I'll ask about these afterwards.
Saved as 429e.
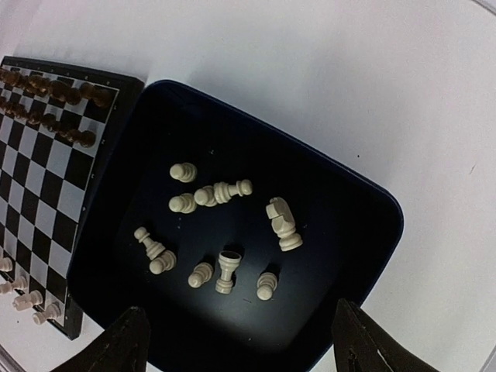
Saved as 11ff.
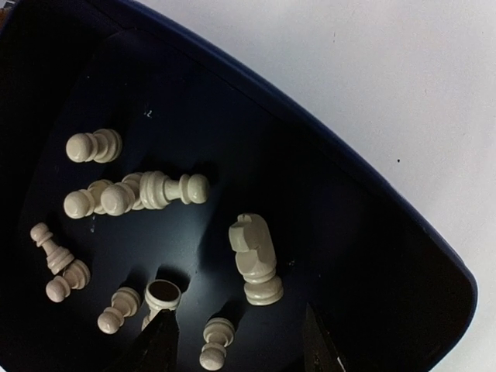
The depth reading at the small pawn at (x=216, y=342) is 110 millimetres.
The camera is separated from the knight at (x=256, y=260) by 101 millimetres.
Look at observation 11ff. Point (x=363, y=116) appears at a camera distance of 105 millimetres.
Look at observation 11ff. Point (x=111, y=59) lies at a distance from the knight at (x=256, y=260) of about 112 millimetres.
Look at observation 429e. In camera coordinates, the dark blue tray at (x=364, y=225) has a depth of 185 millimetres.
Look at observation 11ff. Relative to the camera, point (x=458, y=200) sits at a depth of 106 millimetres.
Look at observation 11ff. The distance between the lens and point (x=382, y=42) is 98 millimetres.
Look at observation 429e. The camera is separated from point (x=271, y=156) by 200 millimetres.
